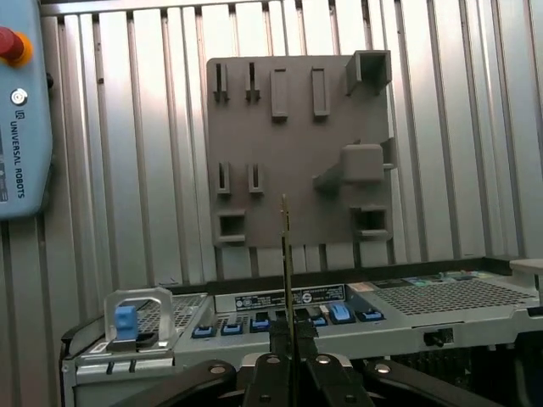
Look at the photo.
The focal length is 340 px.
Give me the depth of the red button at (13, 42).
approx. 32.7 centimeters

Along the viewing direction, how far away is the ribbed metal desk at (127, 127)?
approx. 38.5 centimeters

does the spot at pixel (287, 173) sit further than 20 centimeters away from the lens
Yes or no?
yes

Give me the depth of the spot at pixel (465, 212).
approx. 39.4 centimeters

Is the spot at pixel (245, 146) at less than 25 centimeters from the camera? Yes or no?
no

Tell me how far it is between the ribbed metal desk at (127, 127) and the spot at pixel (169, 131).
approx. 4.8 centimeters

